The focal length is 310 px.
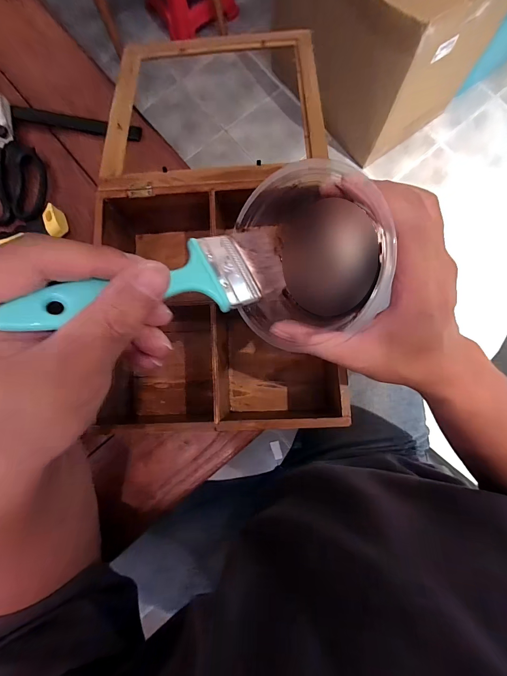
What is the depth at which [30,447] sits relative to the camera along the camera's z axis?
5.85 inches

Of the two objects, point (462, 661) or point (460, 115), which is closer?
point (462, 661)

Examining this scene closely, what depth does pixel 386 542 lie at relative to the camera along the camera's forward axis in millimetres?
232

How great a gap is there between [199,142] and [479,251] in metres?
1.245

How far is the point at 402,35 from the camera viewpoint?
0.792m

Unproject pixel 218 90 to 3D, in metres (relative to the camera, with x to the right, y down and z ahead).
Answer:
(-0.150, -1.054, 1.327)

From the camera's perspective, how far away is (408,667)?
0.522ft

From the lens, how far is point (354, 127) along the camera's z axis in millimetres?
1135

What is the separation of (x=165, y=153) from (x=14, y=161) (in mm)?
200

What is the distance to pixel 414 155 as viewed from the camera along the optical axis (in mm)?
1245

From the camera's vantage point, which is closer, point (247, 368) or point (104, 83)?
point (247, 368)

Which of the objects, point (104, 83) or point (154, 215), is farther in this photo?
point (104, 83)

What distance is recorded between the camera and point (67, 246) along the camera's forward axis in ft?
0.438

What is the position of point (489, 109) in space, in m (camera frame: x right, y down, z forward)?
(0.956, -0.924, 1.264)

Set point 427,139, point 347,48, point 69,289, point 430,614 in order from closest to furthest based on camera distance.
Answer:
point 69,289 < point 430,614 < point 347,48 < point 427,139

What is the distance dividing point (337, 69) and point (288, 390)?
1161 millimetres

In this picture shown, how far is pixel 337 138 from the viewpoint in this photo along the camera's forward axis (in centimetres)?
122.3

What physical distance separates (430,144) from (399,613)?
1565 mm

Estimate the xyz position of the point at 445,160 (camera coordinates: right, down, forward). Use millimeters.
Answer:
(782, -722, 1272)

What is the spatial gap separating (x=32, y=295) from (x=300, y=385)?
11.00 inches

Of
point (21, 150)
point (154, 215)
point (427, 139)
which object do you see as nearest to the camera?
point (154, 215)

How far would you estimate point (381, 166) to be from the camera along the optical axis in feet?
4.177

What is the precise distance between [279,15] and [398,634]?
171.5 centimetres
